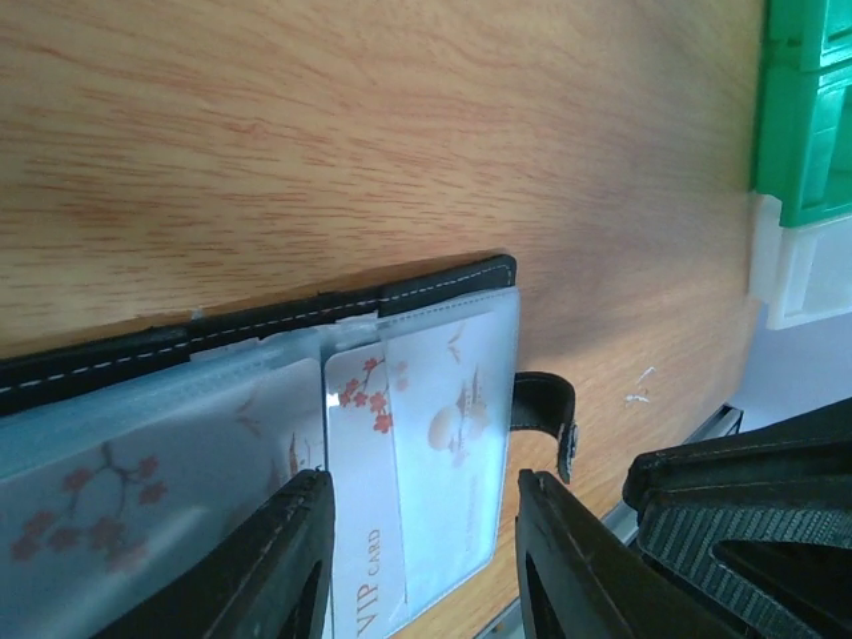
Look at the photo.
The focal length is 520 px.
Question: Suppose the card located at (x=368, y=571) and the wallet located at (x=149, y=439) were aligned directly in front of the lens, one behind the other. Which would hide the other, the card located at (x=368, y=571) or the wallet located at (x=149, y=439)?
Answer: the wallet

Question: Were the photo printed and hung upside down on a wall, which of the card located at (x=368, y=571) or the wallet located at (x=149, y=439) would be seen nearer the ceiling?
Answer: the card

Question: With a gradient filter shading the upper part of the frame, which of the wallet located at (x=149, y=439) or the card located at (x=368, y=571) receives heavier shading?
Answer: the wallet

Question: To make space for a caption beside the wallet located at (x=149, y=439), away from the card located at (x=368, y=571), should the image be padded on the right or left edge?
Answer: left

